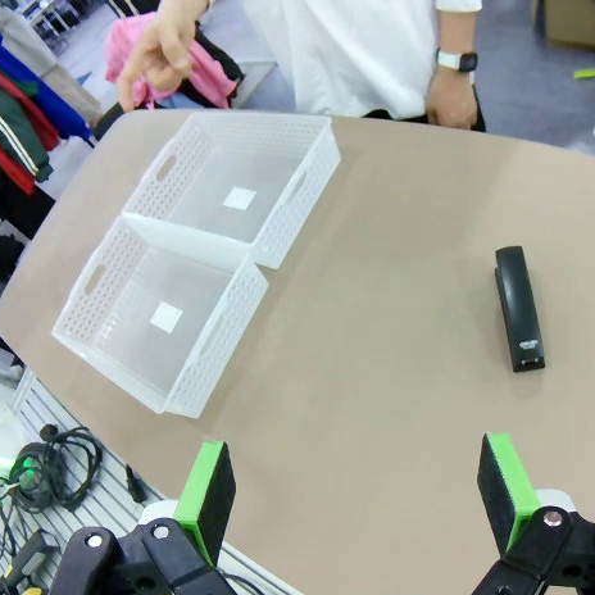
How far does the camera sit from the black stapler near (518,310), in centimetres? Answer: That's 42 centimetres.
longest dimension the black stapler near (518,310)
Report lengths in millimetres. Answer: 122 millimetres.
